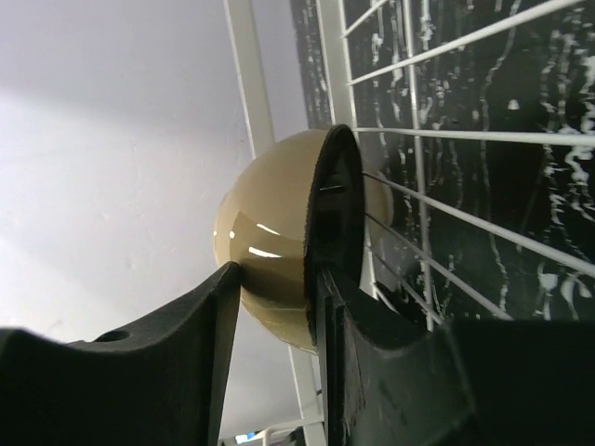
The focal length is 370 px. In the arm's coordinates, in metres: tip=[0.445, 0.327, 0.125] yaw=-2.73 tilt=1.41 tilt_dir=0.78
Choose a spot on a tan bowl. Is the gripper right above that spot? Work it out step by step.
Tan bowl: at (270, 232)
Where the gripper would land: (522, 226)
Error right in the image ≈ -0.011 m
Error up in the image ≈ 0.012 m
Image right, in the arm's axes = (cos(yaw), sin(yaw)) = (cos(-2.73), sin(-2.73)) = (-0.916, -0.400)
Image up, in the arm's axes = (-sin(yaw), cos(yaw)) = (0.400, -0.916)
Move = error right × image right + error up × image up = -0.011 × (-0.916, -0.400) + 0.012 × (0.400, -0.916) = (0.015, -0.007) m
New position = tip + move = (0.445, 0.327) + (0.015, -0.007) = (0.460, 0.320) m
Length of the move = √(0.015² + (-0.007)²) = 0.017 m
Lined up (within 0.02 m)? 0.017 < 0.02, so yes
